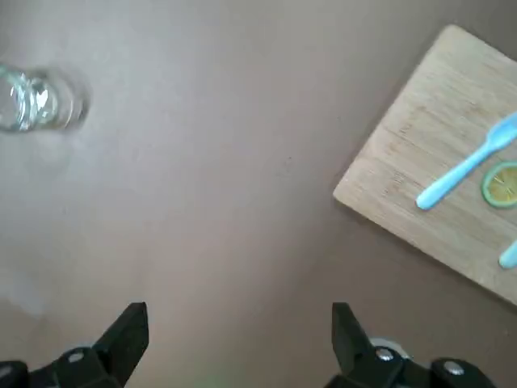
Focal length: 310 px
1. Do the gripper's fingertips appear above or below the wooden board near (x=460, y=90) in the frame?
In the frame, the gripper's fingertips are below the wooden board near (x=460, y=90).
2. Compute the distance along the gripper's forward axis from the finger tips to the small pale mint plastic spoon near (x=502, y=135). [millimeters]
I'd say 230 mm.
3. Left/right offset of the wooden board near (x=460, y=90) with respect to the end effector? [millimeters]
245 mm right.
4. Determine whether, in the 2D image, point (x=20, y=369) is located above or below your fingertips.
In the 2D image, point (x=20, y=369) is below the fingertips.
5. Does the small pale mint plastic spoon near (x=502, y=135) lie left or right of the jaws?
Confirmed: right.
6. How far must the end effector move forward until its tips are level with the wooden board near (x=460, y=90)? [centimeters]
23.0 cm from the fingertips.
